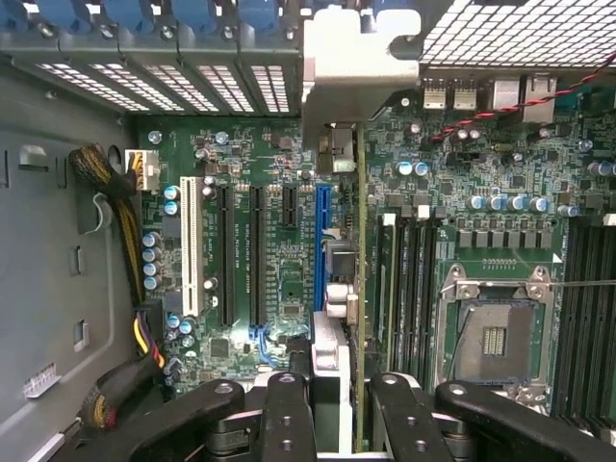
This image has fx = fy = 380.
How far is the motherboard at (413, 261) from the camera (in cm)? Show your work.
Actual span: about 29.5 cm
Edge pixels: (145, 261), (606, 261)
Apparent span = 606 - 145 = 461 px
Depth = focal length * actual span / apparent span = 380 * 29.5 / 461 = 24.3 cm
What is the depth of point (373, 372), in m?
0.119
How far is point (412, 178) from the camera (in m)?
0.239
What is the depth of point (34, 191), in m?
0.156
